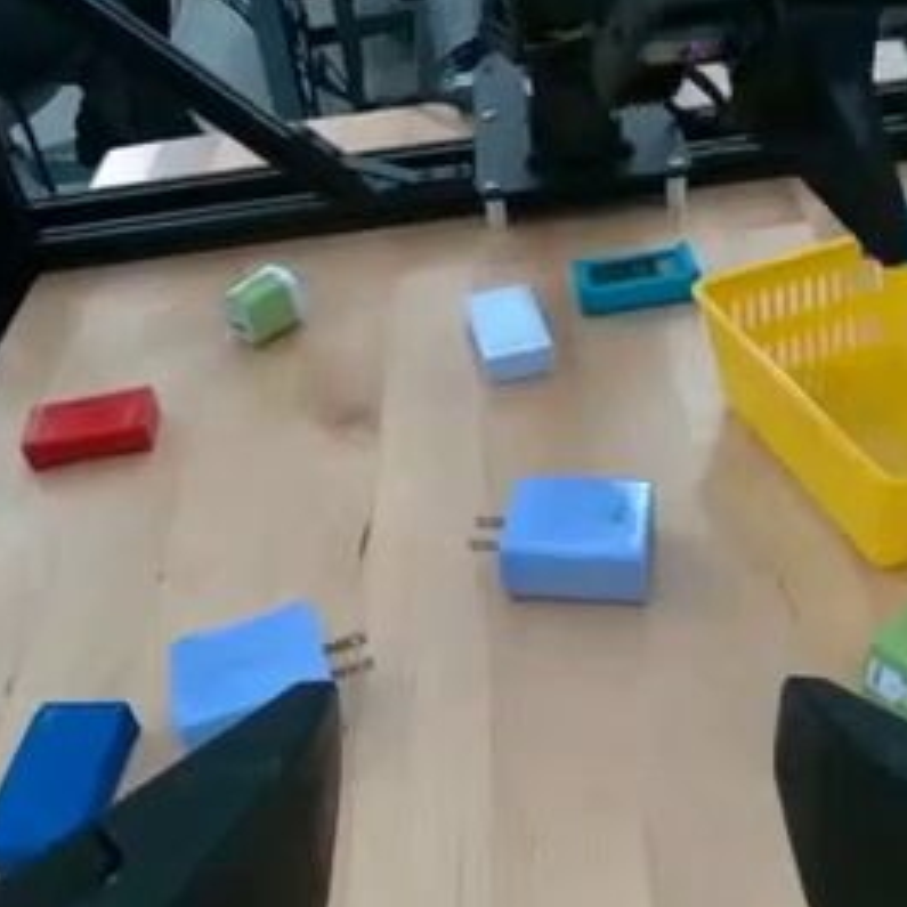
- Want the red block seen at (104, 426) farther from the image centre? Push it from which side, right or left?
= right
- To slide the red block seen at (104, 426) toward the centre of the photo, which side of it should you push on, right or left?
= left
